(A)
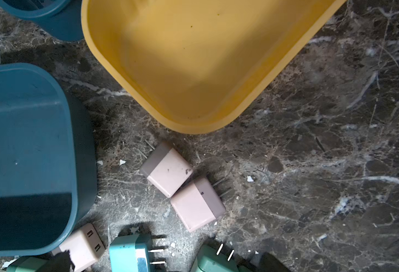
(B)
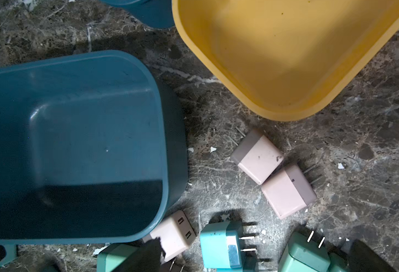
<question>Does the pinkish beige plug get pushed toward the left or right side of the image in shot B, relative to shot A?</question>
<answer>right</answer>
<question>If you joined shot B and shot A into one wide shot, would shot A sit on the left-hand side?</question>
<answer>no</answer>
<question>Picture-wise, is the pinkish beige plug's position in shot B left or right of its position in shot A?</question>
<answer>right</answer>
